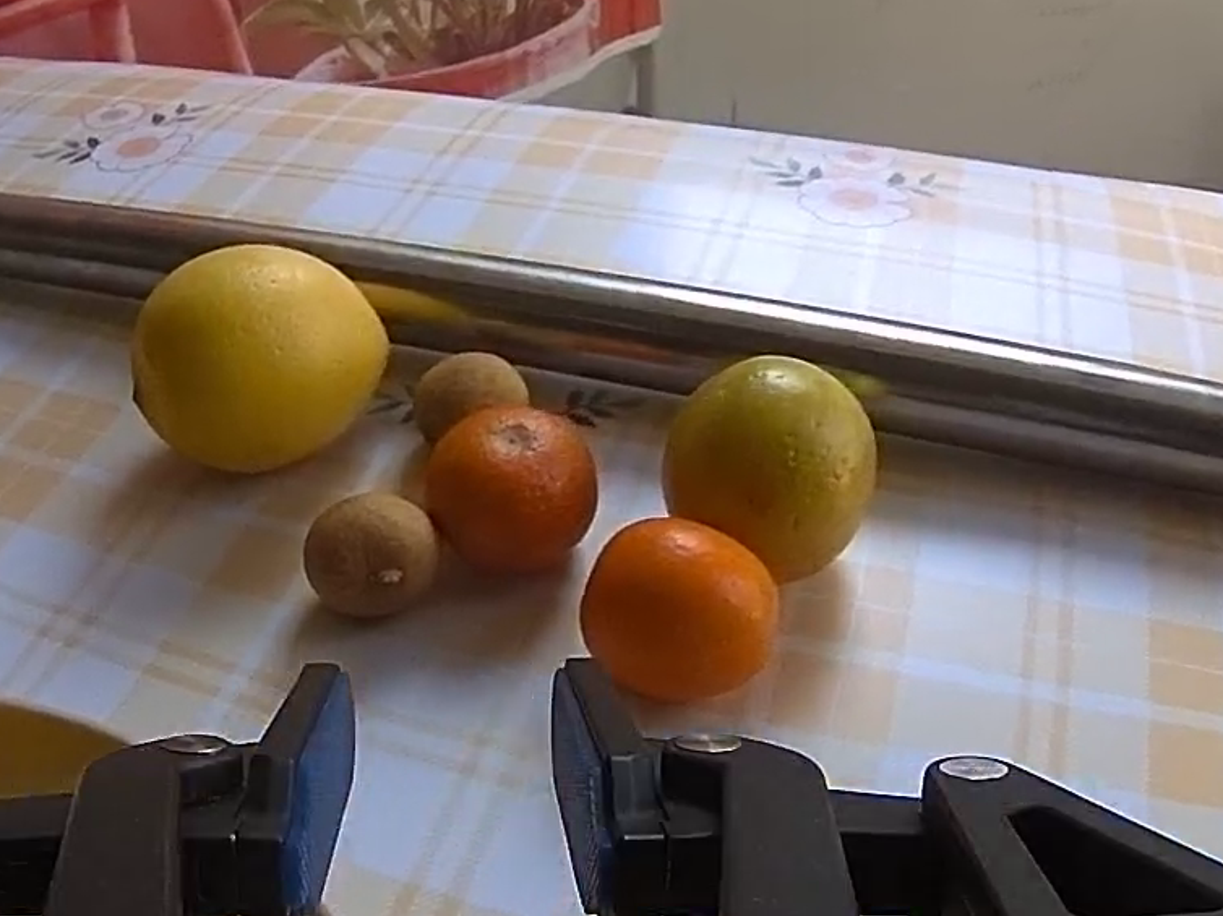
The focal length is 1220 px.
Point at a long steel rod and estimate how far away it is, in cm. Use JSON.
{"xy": [944, 388], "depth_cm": 26.8}
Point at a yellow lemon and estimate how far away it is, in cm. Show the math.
Position in the image: (260, 350)
Edges: (174, 447), (329, 266)
Size in the image = sqrt((329 - 174)^2 + (447 - 266)^2) = 238 px
Physical size ≈ 5.6 cm
Depth = focal length * physical size / size in the image = 1220 * 5.6 / 238 = 28.7 cm
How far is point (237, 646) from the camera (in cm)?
25.7
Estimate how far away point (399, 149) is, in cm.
43.1
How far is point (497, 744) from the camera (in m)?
0.231
